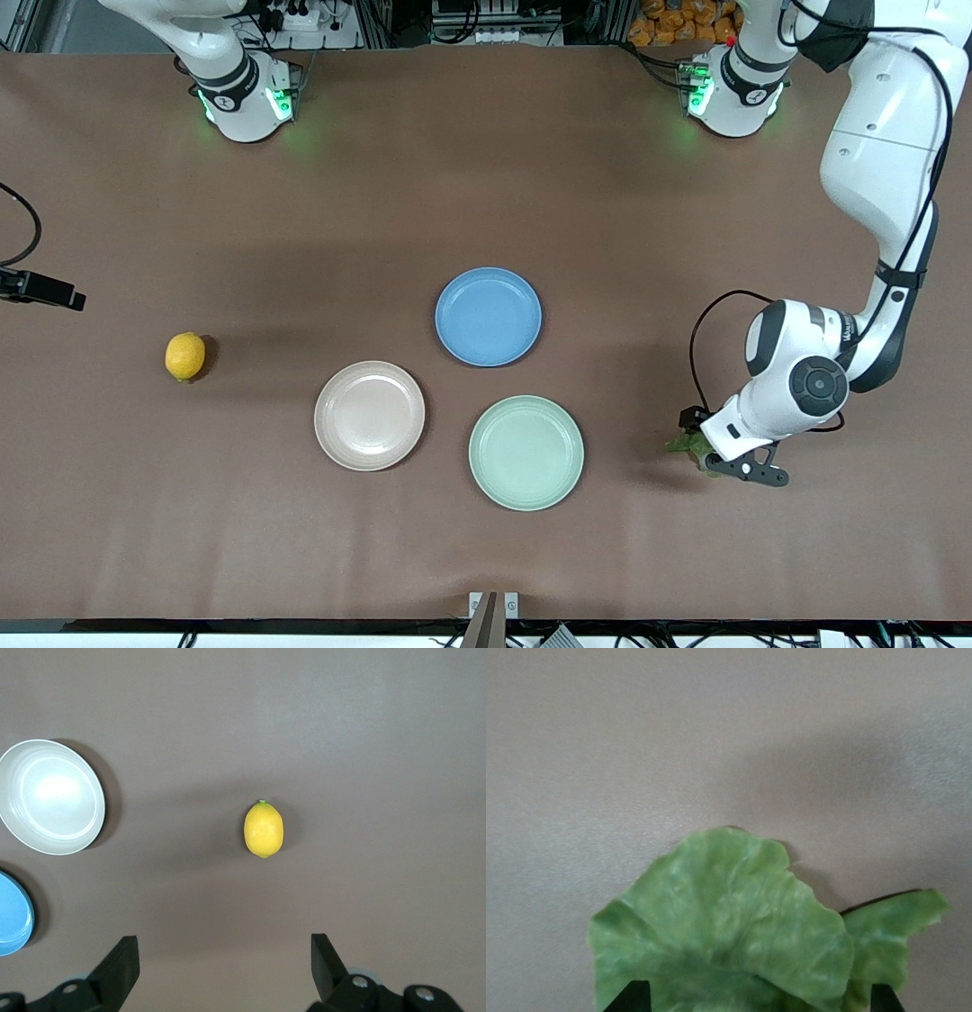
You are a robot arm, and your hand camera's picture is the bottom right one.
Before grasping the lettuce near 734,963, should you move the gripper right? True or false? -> False
